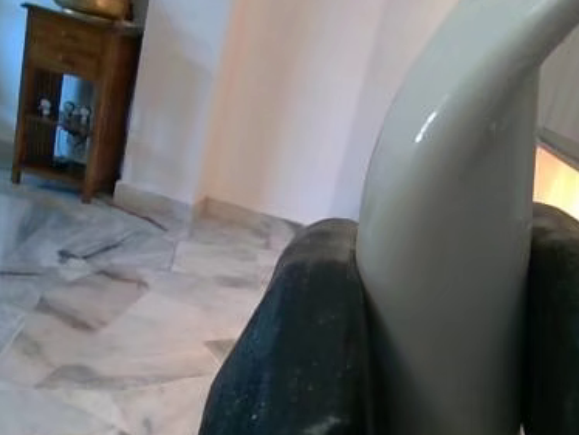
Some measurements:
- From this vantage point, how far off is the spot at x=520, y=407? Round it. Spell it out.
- seven centimetres
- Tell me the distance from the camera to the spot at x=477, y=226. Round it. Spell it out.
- six centimetres
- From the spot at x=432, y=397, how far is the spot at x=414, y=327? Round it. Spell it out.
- one centimetre
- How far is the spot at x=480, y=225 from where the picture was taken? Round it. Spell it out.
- six centimetres
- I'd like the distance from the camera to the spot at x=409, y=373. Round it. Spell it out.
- seven centimetres
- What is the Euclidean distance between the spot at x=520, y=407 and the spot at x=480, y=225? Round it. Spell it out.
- three centimetres
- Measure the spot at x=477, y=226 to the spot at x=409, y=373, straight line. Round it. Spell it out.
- two centimetres
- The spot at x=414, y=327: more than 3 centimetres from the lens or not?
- yes
